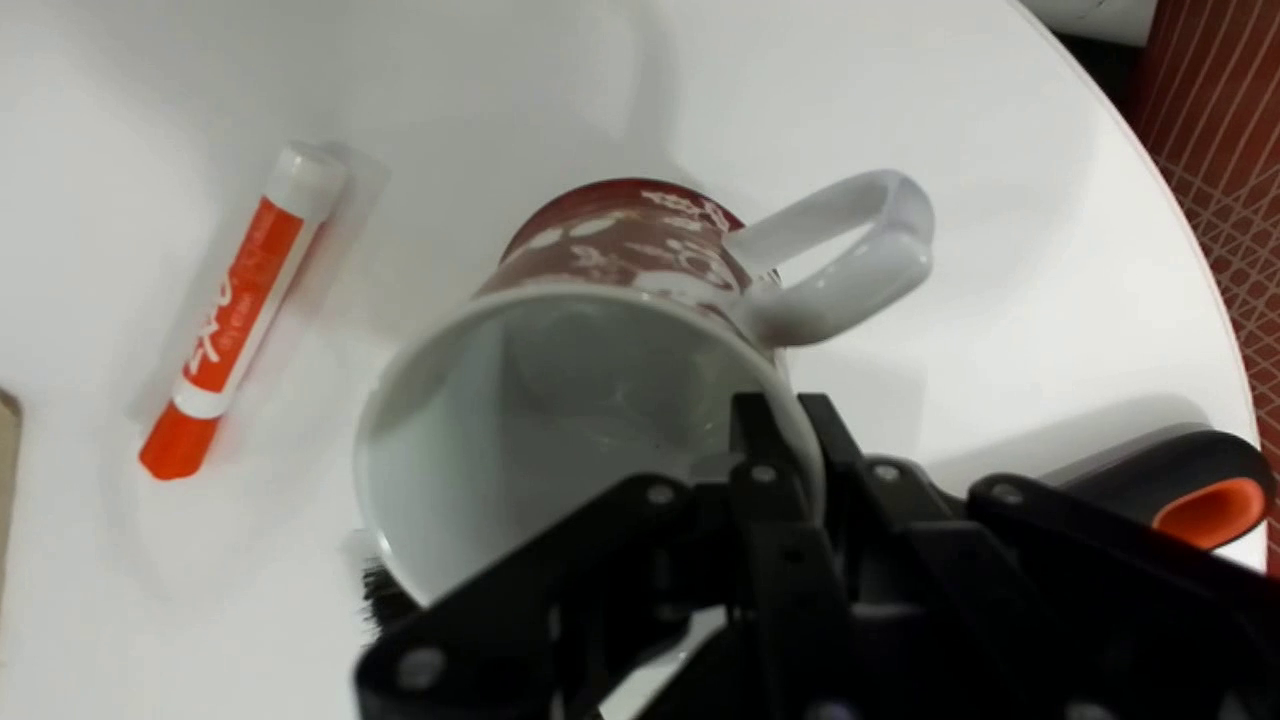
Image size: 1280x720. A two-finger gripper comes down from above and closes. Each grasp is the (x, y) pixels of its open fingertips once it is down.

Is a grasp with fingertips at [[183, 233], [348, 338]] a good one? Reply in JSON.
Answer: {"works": true}

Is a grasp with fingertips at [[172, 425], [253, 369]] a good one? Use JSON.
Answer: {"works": false, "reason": "too_narrow"}

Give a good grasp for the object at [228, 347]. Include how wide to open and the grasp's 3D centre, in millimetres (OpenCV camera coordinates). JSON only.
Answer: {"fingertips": [[193, 290], [306, 352]], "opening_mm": 38, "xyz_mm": [-125, -13, 232]}

